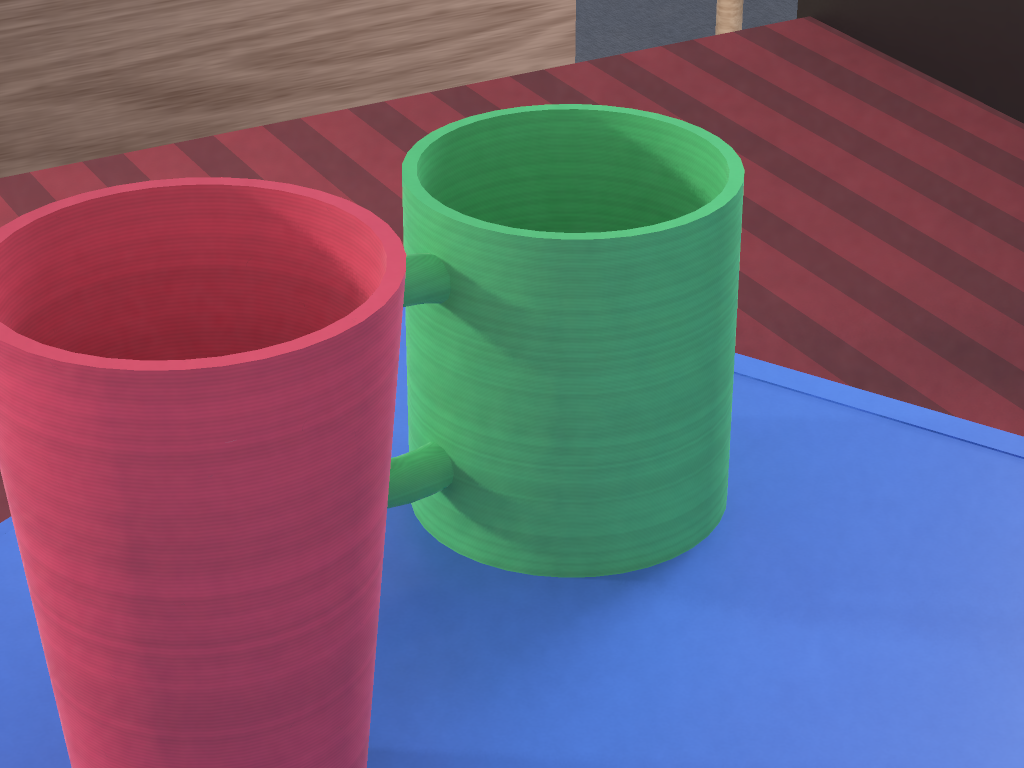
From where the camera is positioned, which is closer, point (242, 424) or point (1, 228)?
point (242, 424)

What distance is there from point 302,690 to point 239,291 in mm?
69

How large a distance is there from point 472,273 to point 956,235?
1.942 feet

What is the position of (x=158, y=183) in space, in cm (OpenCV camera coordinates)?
(-5.8, -3.3, 37.4)

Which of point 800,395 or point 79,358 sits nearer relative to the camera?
point 79,358

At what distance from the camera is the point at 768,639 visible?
1.470 feet

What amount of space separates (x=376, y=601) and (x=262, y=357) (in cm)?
6.4

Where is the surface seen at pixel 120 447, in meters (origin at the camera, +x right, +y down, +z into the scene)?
(-0.056, 0.009, 0.325)

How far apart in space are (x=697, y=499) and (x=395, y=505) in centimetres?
6.3

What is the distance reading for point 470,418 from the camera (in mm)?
457

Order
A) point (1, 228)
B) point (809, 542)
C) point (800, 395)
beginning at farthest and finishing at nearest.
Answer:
point (800, 395)
point (809, 542)
point (1, 228)

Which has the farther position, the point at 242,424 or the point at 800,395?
the point at 800,395

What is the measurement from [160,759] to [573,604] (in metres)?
0.122

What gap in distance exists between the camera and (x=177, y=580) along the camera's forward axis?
33.8 centimetres

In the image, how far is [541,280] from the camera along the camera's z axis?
0.435 meters

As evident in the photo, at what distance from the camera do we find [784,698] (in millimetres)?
431

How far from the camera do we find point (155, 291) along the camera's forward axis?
14.93 inches

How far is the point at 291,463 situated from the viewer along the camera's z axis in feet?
1.090

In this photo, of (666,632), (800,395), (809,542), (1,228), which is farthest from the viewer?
(800,395)

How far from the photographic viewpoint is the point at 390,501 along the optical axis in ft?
1.507

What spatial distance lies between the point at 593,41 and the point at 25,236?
3.043 metres

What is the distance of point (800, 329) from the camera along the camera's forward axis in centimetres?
91.7

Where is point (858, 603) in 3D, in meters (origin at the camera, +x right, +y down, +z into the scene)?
(0.070, 0.044, 0.459)
